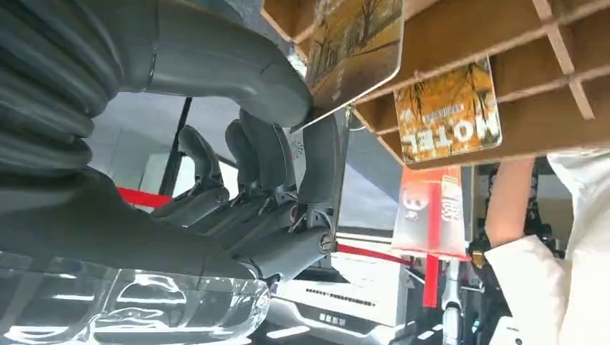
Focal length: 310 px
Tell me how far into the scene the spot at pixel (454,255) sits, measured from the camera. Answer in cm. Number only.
33.2

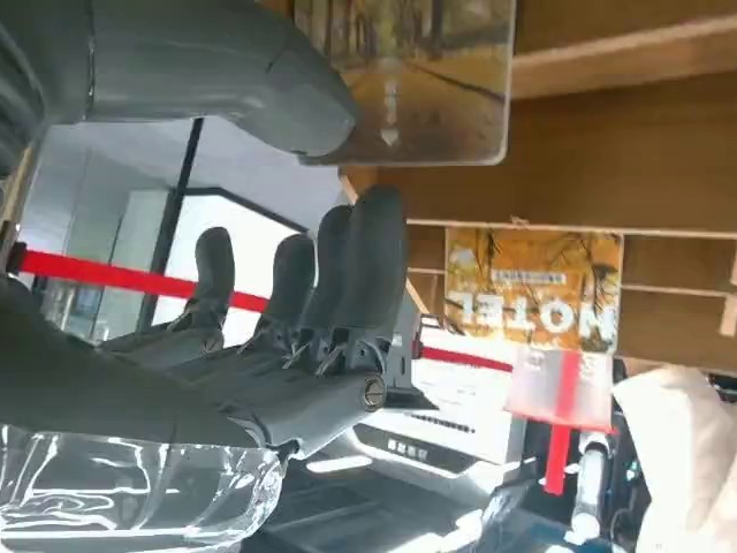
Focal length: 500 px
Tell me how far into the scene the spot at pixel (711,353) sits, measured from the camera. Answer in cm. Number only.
15.7

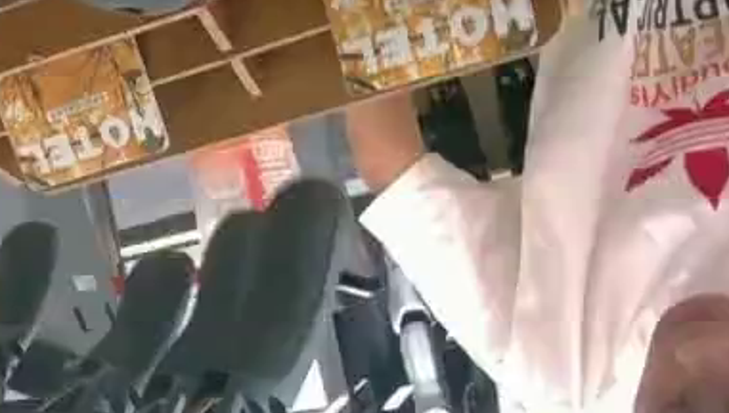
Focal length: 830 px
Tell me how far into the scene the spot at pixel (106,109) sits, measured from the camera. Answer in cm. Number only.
26.1

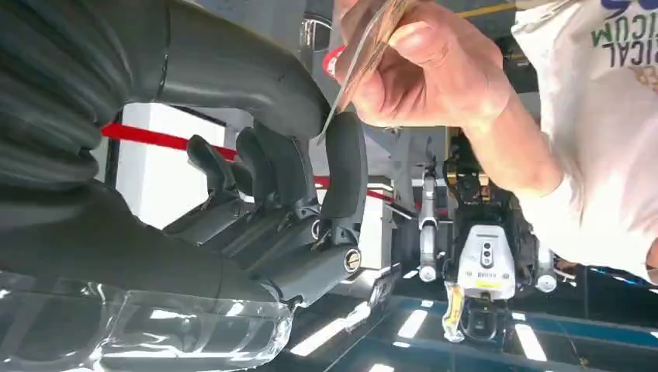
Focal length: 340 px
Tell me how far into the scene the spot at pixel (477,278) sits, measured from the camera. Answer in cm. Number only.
164.2

